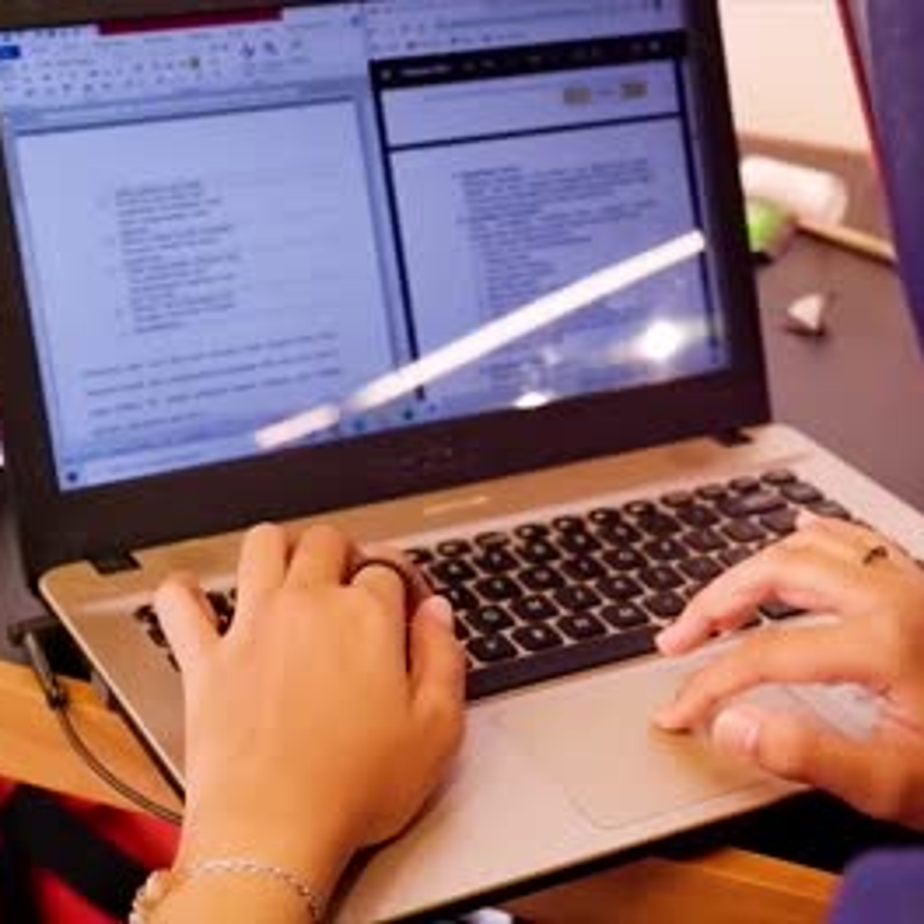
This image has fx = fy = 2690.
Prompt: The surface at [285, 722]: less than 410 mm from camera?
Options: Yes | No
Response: No

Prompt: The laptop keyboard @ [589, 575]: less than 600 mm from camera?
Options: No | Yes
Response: No

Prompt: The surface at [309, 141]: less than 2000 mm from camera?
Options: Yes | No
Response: Yes

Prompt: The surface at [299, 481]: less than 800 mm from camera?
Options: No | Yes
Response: No

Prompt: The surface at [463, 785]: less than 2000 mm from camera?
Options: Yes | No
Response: Yes

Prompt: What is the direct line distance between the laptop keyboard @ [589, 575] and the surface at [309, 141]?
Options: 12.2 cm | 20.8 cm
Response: 20.8 cm

